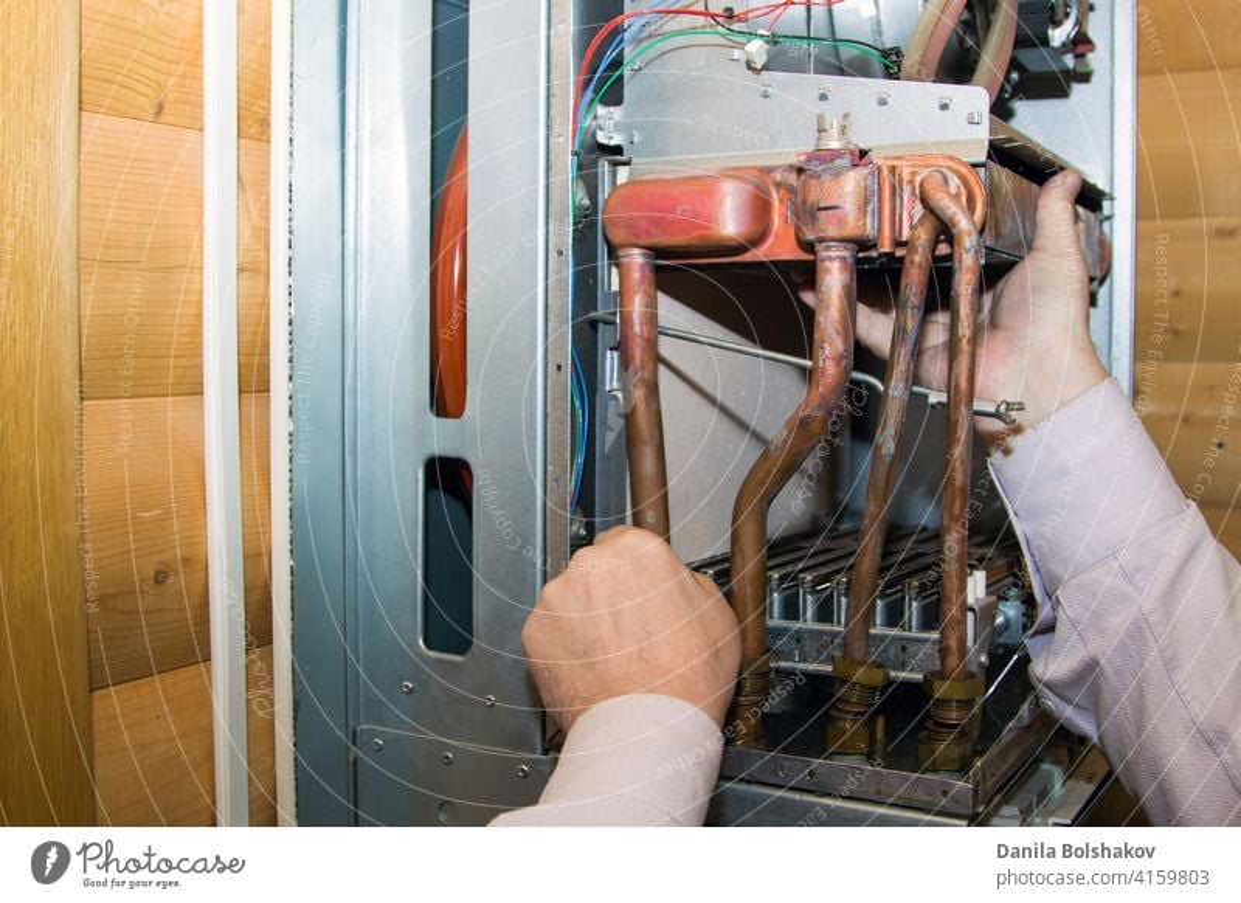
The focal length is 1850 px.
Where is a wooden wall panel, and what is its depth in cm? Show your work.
Pixel: (165, 532)
Edges: (152, 672), (174, 399)
Span in pixels = sqrt((174 - 152)**2 + (672 - 399)**2) = 274 px
Real span ~ 12.8 cm
Depth = focal length * real span / span in pixels = 1850 * 12.8 / 274 = 86.4 cm
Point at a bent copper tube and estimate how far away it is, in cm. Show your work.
Pixel: (957, 413)
Edges: (948, 180), (957, 678)
Span in pixels = sqrt((957 - 948)**2 + (678 - 180)**2) = 498 px
Real span ~ 22.8 cm
Depth = focal length * real span / span in pixels = 1850 * 22.8 / 498 = 84.7 cm
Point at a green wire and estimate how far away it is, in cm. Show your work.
Pixel: (712, 34)
Edges: (594, 93), (877, 50)
Span in pixels = sqrt((877 - 594)**2 + (93 - 50)**2) = 286 px
Real span ~ 14.0 cm
Depth = focal length * real span / span in pixels = 1850 * 14.0 / 286 = 90.6 cm
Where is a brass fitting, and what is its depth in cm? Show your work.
Pixel: (950, 722)
Edges: (942, 770), (967, 674)
Span in pixels = sqrt((967 - 942)**2 + (770 - 674)**2) = 99 px
Real span ~ 4.5 cm
Depth = focal length * real span / span in pixels = 1850 * 4.5 / 99 = 84.1 cm
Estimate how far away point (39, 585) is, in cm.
82.5
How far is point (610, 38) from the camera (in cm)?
92.4
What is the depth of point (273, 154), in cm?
89.5
